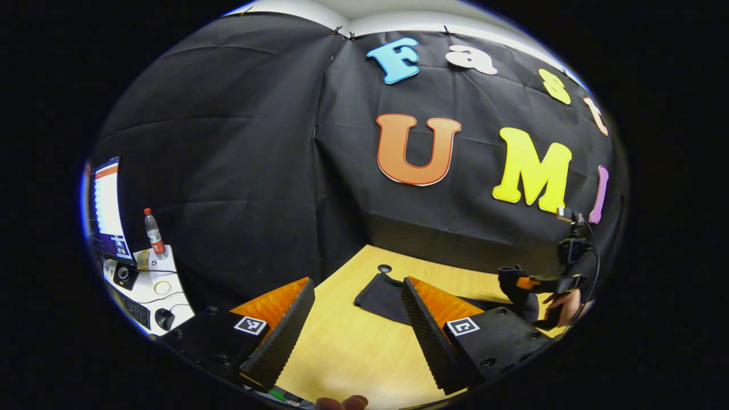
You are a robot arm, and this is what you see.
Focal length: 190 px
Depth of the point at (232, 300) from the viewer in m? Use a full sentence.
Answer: The point at (232, 300) lies at roughly 0.626 metres from the camera.
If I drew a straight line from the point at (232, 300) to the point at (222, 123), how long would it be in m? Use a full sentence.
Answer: In the real scene, the point at (232, 300) and the point at (222, 123) are separated by 0.914 metres, point to point.
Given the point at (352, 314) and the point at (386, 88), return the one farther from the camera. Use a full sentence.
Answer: Comparing the point at (352, 314) with the point at (386, 88), the object at greater depth is the point at (386, 88).
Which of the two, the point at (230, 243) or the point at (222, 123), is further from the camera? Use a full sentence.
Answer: From the camera's viewpoint, the farther of the point at (230, 243) and the point at (222, 123) is the point at (230, 243).
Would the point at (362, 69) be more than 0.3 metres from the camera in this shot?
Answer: Yes.
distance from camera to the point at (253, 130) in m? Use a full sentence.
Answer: The point at (253, 130) appears at a camera distance of 0.536 metres.
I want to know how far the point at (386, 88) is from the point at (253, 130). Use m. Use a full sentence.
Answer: The point at (253, 130) lies at a distance from the point at (386, 88) of about 0.561 metres.
